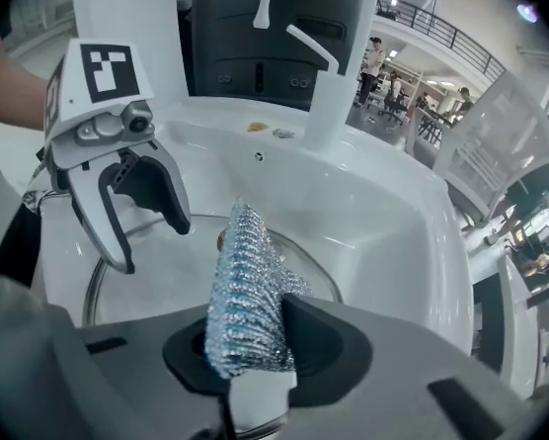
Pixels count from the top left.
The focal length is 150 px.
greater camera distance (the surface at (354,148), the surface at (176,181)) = surface at (354,148)
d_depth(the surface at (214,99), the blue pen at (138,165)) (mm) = Not in the image
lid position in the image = (166,259)
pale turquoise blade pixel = No pale turquoise blade in view
